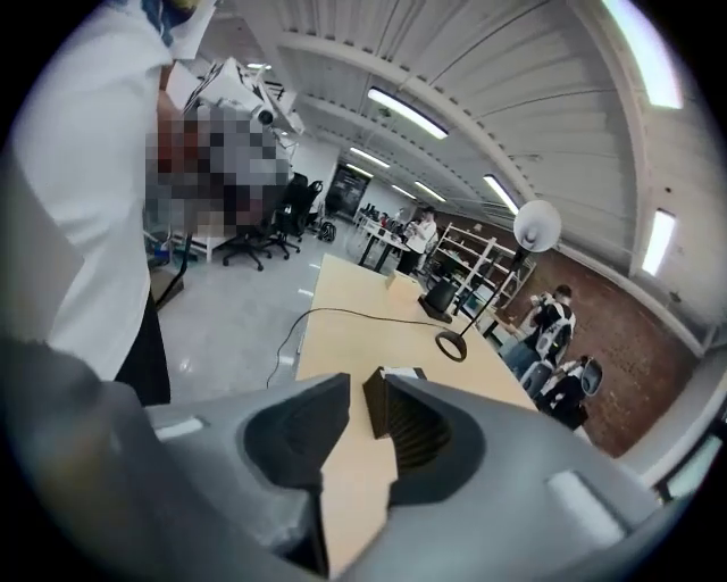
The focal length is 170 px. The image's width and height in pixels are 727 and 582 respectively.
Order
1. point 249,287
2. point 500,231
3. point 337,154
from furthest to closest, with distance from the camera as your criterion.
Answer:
point 337,154 → point 500,231 → point 249,287

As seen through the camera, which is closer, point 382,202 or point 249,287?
point 249,287

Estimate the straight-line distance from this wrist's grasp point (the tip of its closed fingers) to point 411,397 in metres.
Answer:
0.042

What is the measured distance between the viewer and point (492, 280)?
364.1 centimetres

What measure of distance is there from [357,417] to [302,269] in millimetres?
2210

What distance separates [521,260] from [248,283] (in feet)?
6.566

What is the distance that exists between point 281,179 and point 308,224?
4304mm

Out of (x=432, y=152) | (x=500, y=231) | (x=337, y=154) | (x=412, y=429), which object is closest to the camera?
(x=412, y=429)

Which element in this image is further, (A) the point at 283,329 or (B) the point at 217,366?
(A) the point at 283,329

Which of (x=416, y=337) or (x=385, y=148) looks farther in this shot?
(x=385, y=148)

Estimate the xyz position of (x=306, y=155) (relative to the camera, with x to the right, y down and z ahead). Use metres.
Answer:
(-1.858, -4.263, 4.481)

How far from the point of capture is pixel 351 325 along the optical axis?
48.6cm

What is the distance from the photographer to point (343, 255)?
3.549 metres

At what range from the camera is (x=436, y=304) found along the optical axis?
0.839m

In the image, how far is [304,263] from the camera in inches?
96.16

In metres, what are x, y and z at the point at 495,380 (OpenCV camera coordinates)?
(0.542, 0.377, 0.555)

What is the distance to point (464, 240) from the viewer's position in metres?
4.664

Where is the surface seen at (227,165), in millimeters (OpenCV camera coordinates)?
(-95, -86, 84)

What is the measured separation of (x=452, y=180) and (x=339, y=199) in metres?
3.370

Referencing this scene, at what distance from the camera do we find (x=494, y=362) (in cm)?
68.8

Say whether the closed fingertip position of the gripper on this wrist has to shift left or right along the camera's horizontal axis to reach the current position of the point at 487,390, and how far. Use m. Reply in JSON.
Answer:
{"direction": "right", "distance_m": 0.446}

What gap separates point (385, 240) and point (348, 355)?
2.636 metres

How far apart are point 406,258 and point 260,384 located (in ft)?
9.743

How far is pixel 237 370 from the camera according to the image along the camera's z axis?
82.8 cm

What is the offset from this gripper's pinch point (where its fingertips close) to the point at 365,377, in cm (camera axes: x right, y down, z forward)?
(0.8, 14.2, 24.4)

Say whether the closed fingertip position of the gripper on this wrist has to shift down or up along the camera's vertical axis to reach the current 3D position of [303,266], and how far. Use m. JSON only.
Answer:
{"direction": "up", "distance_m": 0.370}

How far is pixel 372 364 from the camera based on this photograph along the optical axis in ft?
1.294
